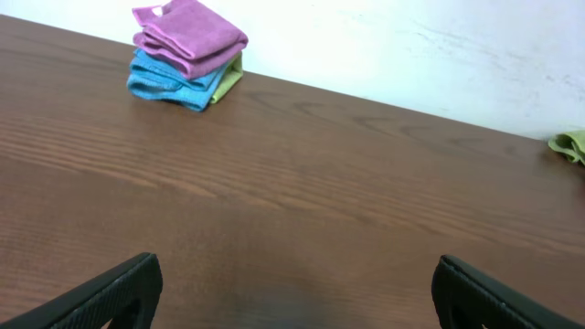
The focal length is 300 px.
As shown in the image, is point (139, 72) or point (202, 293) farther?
point (139, 72)

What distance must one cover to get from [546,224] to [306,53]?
48.4 centimetres

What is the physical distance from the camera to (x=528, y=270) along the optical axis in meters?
0.345

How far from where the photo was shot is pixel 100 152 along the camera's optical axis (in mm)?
331

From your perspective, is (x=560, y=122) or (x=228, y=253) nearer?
(x=228, y=253)

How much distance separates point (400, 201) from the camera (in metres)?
0.390

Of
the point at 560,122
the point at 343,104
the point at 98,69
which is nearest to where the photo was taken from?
the point at 98,69

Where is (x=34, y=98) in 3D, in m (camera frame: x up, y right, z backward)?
(0.085, -0.333, -0.376)

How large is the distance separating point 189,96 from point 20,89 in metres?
0.211

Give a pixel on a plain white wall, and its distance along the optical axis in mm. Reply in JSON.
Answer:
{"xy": [411, 46], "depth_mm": 575}

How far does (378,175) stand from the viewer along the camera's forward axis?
0.423 meters

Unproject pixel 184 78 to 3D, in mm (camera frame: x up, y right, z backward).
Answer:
(125, -160, -426)

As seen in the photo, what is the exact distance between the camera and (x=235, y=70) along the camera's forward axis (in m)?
0.545

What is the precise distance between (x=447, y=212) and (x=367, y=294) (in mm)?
192

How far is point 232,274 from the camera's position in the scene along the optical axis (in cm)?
25.7

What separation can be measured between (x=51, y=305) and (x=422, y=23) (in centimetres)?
64.1

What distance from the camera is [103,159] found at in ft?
1.063

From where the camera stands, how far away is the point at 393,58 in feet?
1.931
